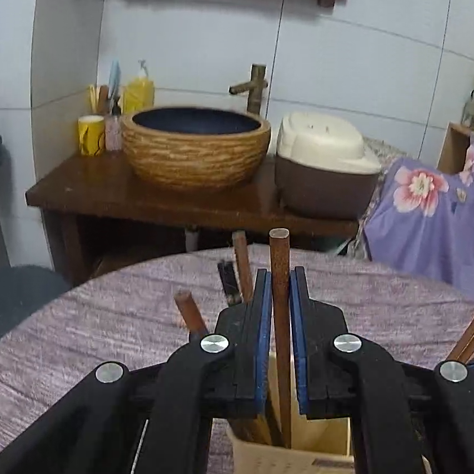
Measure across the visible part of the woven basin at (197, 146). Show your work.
Physical size ≈ 35.2 cm
Opposite edges: (120, 148), (268, 148)
Size in pixels = 268 − 120 = 148 px
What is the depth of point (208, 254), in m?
0.550
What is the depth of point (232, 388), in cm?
7.0
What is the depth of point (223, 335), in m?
0.088
